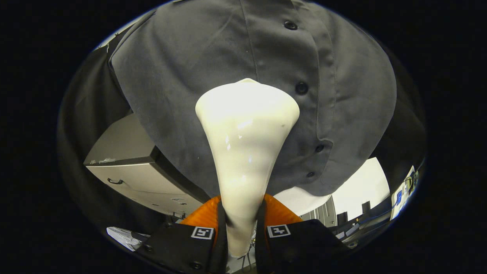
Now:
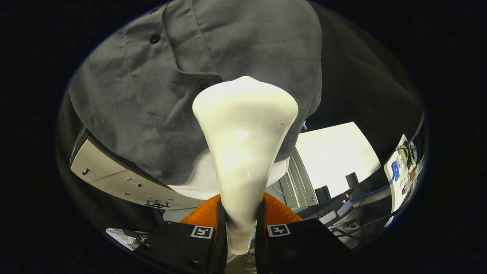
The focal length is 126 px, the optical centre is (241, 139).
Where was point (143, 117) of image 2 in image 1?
hidden
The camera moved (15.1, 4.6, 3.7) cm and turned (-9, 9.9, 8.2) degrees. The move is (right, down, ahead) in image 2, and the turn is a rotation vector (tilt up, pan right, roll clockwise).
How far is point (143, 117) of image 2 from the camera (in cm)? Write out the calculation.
Same point in image 1: hidden, so can't triangulate
Depth by eye ≈ 15.5 cm
